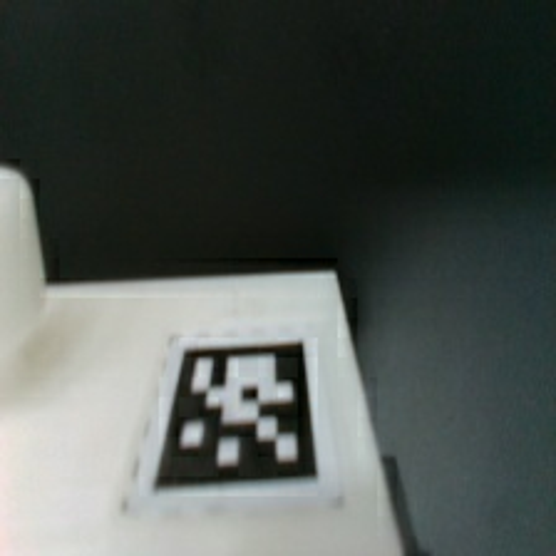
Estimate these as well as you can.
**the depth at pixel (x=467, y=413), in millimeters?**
roughly 98 mm

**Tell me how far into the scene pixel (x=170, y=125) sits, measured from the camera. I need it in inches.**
roughly 3.3 in

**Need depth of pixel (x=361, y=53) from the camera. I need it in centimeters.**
roughly 8.0 cm

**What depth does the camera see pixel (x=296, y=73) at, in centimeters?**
roughly 8.1 cm

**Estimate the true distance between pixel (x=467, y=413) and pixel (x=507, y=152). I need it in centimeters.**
roughly 3.7 cm

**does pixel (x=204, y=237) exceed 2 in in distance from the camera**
yep

